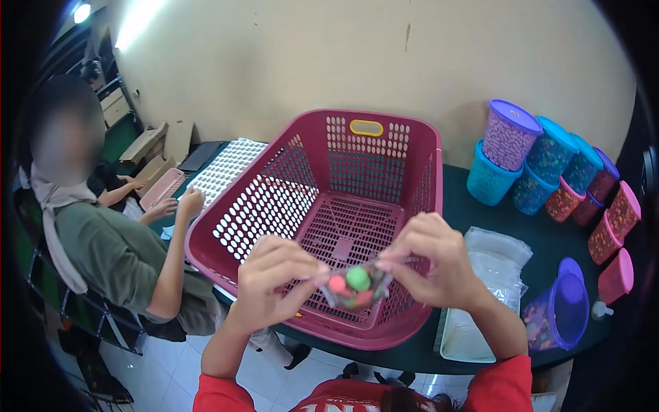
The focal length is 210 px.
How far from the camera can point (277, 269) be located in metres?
0.161

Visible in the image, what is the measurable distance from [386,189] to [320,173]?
0.779ft

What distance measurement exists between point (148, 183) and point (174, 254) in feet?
3.572

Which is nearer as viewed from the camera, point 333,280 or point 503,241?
point 333,280

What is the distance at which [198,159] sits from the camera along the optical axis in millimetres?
1069

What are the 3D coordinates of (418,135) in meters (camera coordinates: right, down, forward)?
(0.229, -0.177, 0.530)

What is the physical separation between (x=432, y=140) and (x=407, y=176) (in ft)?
0.540

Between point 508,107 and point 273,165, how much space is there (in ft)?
2.506

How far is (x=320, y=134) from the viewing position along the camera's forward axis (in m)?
0.646

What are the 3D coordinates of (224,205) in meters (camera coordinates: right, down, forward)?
(-0.240, 0.014, 0.413)

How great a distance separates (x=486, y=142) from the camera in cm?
55.3

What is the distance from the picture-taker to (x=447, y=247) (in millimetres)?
148

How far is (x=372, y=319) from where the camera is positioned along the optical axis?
46.5 centimetres

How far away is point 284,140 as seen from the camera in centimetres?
56.8

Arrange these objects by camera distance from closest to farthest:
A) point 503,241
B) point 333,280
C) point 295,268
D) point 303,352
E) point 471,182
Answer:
1. point 295,268
2. point 333,280
3. point 503,241
4. point 471,182
5. point 303,352

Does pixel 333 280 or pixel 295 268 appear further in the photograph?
pixel 333 280

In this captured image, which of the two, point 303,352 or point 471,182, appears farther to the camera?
point 303,352

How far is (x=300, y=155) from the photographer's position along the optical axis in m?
0.647

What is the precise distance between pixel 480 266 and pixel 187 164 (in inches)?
59.24

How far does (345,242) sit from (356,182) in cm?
22.2

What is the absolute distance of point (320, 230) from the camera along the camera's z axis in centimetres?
67.4

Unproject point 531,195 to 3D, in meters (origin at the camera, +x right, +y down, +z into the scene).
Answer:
(0.771, -0.014, 0.552)

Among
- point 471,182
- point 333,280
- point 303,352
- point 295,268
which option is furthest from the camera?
point 303,352
